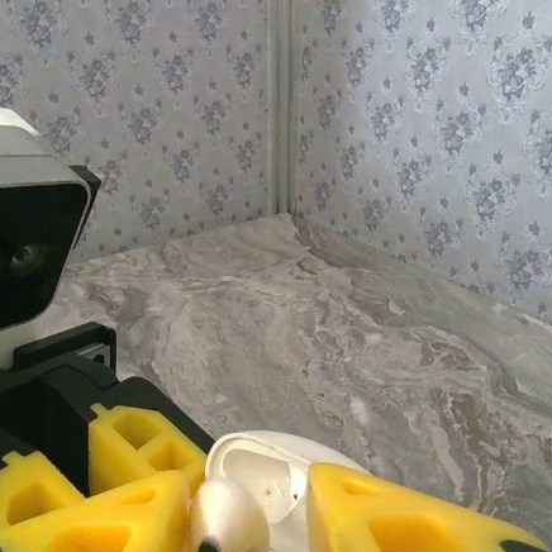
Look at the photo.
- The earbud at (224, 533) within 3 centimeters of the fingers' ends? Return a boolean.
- true
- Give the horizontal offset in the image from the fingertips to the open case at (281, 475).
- 0.7 centimeters right
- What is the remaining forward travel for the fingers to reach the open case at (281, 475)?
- 0.9 centimeters
